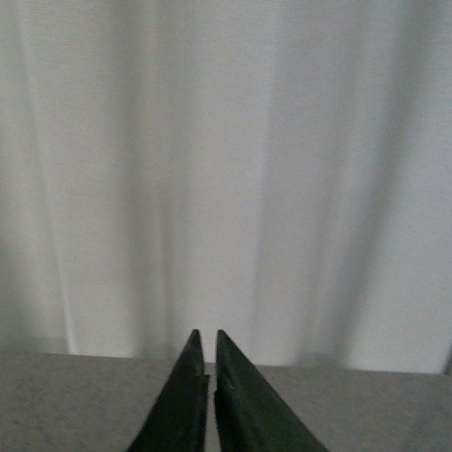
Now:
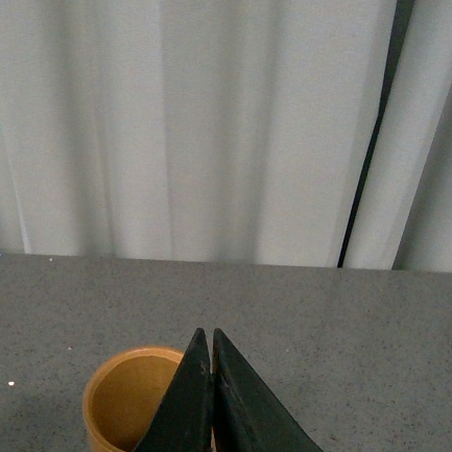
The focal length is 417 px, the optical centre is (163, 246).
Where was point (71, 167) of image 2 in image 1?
[132, 261]
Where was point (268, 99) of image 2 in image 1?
[388, 187]
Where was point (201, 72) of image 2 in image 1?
[309, 157]
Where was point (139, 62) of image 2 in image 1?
[231, 147]
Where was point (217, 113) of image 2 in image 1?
[322, 203]
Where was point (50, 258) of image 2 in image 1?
[99, 359]
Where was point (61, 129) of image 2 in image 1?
[122, 221]
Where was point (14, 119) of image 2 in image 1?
[66, 211]
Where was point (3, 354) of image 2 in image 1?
out of view
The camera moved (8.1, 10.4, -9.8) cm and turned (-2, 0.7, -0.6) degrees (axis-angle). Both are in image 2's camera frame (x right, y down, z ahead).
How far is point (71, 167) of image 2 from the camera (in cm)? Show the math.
In image 1: (132, 261)
Lens distortion: small
Corrected for the turn = (132, 261) rotated by (2, -0.7, 0.6) degrees = (127, 246)
Shift in y = 246 - 167 = 79 px
Pixels from centre = 246 - 246 = 0 px
Depth = (focal length * move down - pixels from centre * move ahead) / shift = (417 * 10.4 - 0 * (-9.8)) / 79 = (4336.8 - 0) / 79 = 4336.8 / 79 = 54.9 cm
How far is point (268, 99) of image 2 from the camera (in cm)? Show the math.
In image 1: (388, 187)
Lens distortion: small
Corrected for the turn = (388, 187) rotated by (2, -0.7, 0.6) degrees = (383, 175)
Shift in x = 383 - 268 = 115 px
Pixels from centre = 383 - 163 = 220 px
Depth = (focal length * move right - pixels from centre * move ahead) / shift = (417 * 8.1 - 220 * (-9.8)) / 115 = (3377.7 - (-2156)) / 115 = 5533.7 / 115 = 48.1 cm
